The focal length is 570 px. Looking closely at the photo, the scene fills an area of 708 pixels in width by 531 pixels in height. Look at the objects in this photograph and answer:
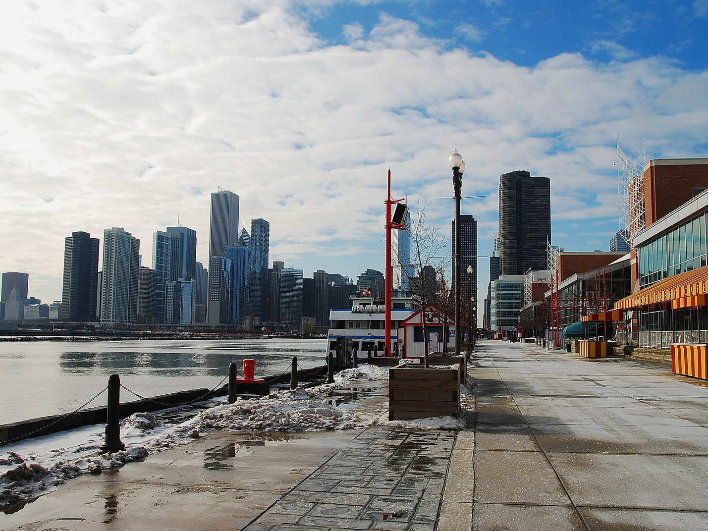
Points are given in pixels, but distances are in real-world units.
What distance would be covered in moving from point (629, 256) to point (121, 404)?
71929 millimetres

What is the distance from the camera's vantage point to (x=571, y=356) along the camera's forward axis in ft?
135

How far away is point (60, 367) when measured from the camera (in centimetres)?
5460

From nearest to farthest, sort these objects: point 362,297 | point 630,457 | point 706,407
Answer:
1. point 630,457
2. point 706,407
3. point 362,297

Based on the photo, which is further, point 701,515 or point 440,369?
point 440,369

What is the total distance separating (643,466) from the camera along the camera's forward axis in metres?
6.80

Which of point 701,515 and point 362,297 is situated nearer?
point 701,515

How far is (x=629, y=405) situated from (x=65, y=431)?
449 inches

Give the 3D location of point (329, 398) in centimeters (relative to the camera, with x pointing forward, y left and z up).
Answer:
(1458, 63, -340)

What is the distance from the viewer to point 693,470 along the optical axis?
659 centimetres

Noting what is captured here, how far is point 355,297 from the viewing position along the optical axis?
68874 mm

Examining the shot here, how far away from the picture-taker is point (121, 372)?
47655mm

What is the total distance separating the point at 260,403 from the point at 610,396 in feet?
29.1

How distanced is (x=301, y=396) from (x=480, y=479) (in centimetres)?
925

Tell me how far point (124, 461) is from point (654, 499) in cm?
613

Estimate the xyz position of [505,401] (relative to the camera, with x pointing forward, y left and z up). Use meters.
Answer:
(13.40, -3.53, -3.18)

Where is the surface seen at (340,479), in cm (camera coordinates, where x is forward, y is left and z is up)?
(625, 15, -234)

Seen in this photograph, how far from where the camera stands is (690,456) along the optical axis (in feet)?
23.9

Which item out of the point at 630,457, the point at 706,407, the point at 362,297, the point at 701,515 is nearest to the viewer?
the point at 701,515

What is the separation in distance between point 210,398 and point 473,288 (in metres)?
65.3

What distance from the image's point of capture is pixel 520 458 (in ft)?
23.7

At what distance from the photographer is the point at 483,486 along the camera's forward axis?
5938 millimetres
